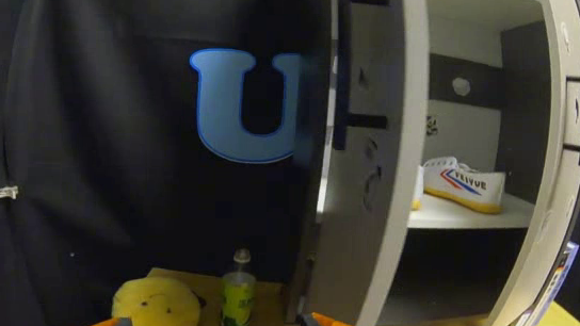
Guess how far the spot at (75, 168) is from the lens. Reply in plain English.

74.6 cm.

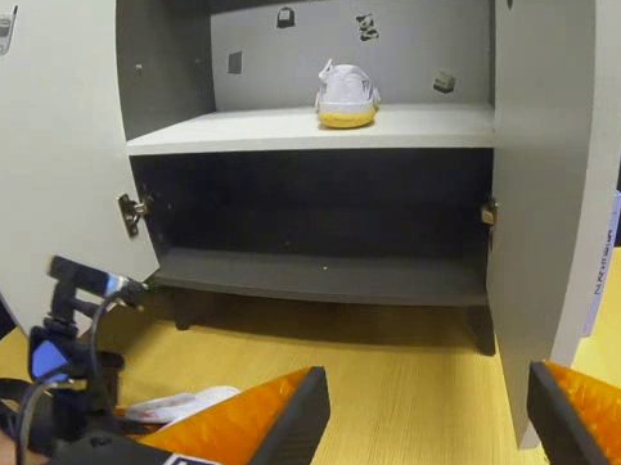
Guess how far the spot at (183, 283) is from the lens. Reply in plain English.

57.0 cm.

